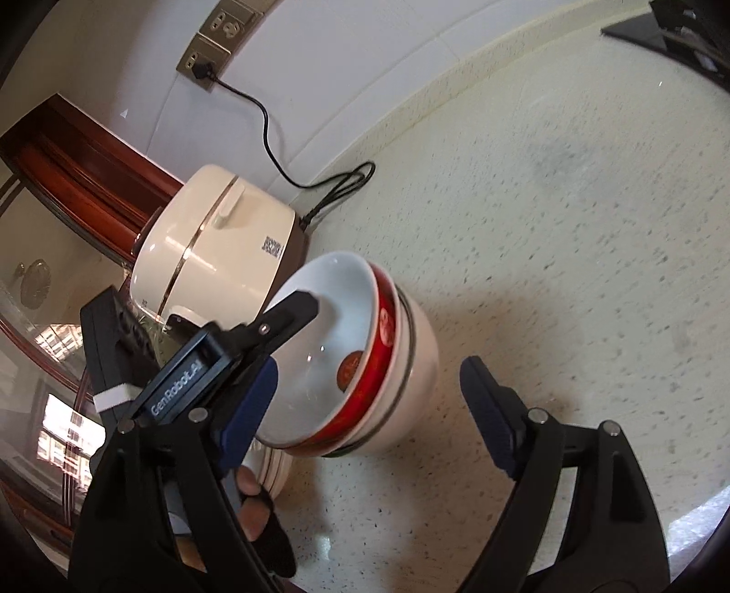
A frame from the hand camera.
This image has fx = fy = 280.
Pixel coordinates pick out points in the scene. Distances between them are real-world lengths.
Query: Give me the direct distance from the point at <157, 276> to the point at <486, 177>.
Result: 36.4 centimetres
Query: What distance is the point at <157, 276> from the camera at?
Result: 26.1 centimetres
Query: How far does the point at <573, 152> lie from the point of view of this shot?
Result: 15.3 centimetres
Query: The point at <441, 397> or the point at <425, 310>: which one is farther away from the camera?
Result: the point at <425, 310>
